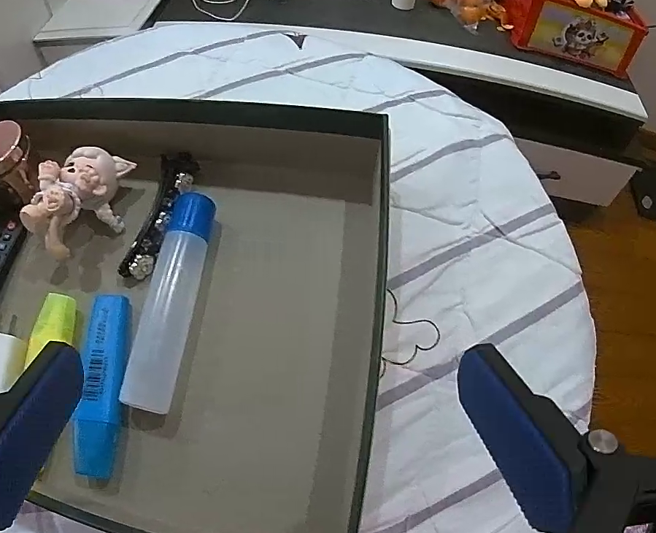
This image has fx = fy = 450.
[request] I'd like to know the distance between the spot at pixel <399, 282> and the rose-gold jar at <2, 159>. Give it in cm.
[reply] 25.8 cm
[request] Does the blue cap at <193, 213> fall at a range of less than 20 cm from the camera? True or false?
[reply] False
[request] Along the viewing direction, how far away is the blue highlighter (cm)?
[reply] 20.5 cm
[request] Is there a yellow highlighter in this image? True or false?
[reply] True
